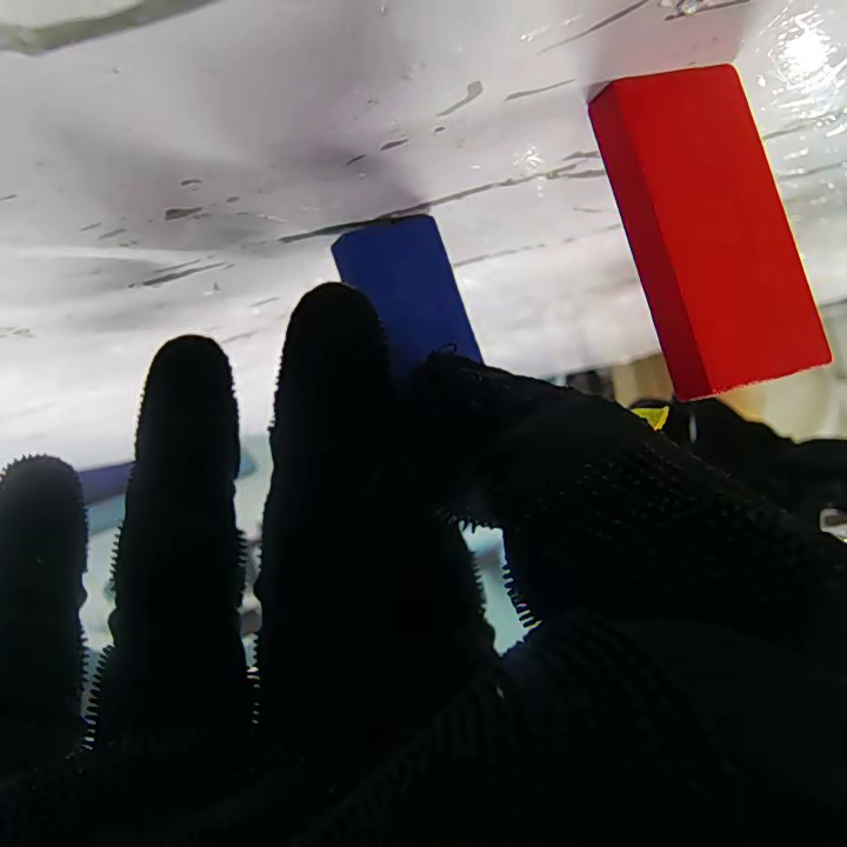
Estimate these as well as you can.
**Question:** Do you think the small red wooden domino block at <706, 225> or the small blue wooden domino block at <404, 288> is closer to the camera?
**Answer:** small red wooden domino block

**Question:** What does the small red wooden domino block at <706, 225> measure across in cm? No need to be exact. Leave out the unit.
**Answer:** 2

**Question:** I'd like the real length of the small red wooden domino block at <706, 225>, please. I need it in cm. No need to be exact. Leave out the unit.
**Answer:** 4

